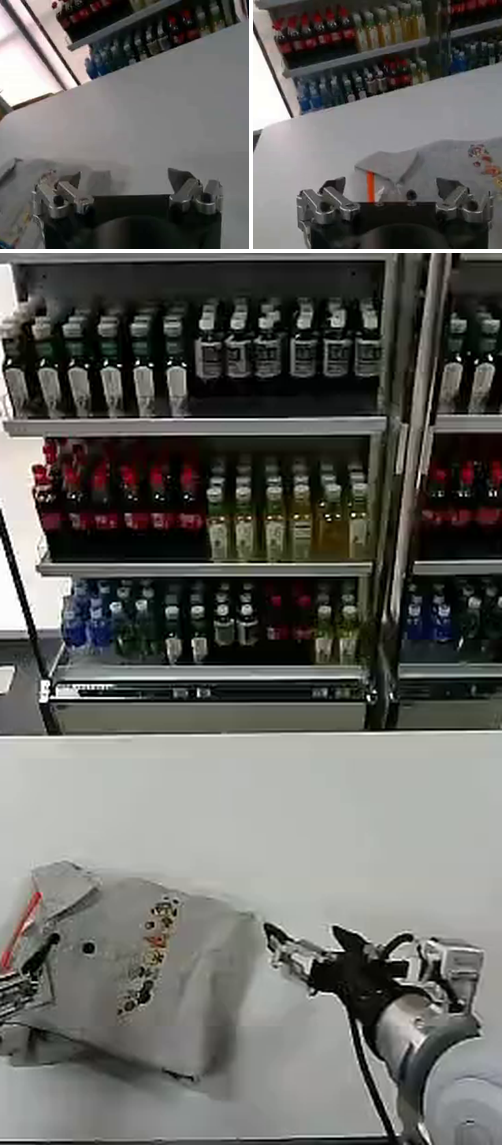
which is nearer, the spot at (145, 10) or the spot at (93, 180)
spot at (93, 180)
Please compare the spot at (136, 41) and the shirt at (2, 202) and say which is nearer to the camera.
shirt at (2, 202)
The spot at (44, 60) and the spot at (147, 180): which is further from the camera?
spot at (44, 60)
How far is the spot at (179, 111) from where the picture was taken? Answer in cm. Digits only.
37
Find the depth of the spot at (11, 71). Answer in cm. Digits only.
241
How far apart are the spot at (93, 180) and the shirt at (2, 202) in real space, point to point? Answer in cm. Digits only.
17
